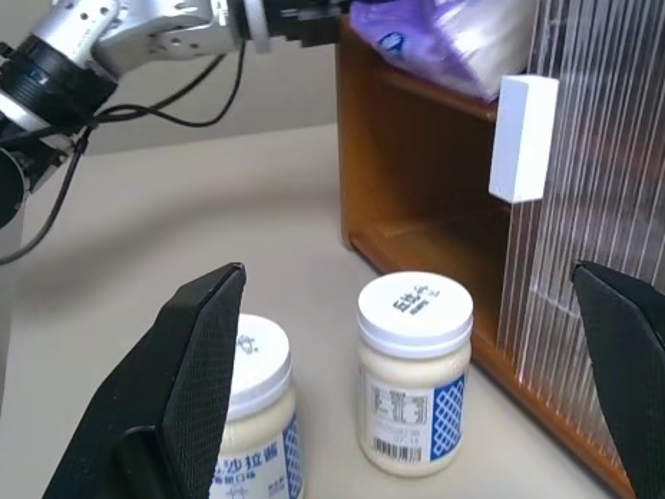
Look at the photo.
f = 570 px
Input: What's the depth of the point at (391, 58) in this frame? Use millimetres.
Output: 328 mm.
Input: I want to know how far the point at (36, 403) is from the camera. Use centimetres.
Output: 31.7 cm.
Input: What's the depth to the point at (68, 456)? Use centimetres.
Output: 6.6 cm.
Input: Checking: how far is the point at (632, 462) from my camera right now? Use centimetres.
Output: 8.0 cm.
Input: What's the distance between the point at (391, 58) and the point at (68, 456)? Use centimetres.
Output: 30.2 cm.
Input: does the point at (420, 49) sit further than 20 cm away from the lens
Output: Yes.
